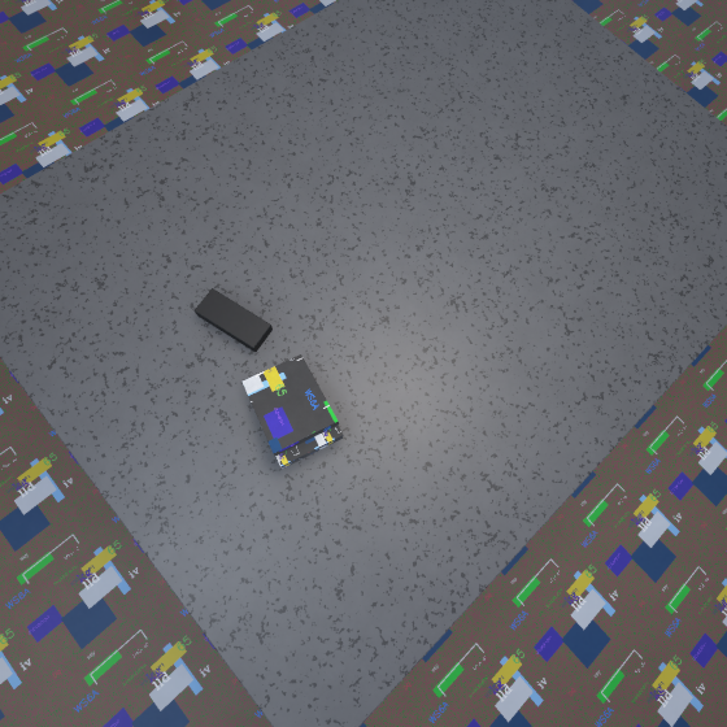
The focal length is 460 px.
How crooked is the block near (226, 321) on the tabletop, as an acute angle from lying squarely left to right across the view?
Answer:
32 deg
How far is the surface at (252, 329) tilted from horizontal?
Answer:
0 deg
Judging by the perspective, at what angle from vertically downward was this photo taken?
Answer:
17 deg
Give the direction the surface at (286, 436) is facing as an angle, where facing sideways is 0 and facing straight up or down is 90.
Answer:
70 deg
